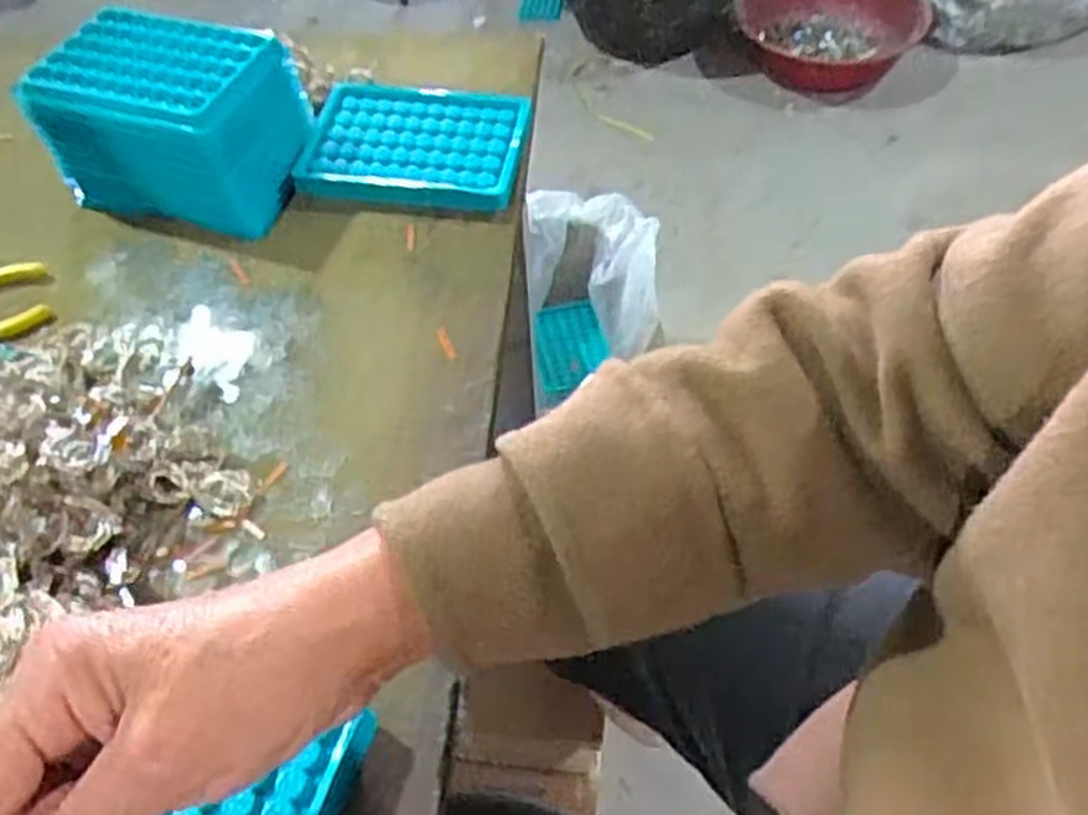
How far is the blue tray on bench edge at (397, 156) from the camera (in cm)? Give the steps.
Endpoints: (312, 138), (521, 158)
True span ~ 13.1 cm
Apparent span = sqrt((521 - 312)**2 + (158 - 138)**2) = 210 px
Focal length ~ 930 px
Distance from the camera = focal length * true span / apparent span = 930 * 13.1 / 210 = 58.0 cm
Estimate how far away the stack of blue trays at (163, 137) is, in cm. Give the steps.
Endpoints: (13, 89), (306, 144)
True span ~ 17.8 cm
Apparent span = sqrt((306 - 13)**2 + (144 - 89)**2) = 298 px
Distance from the camera = focal length * true span / apparent span = 930 * 17.8 / 298 = 55.6 cm
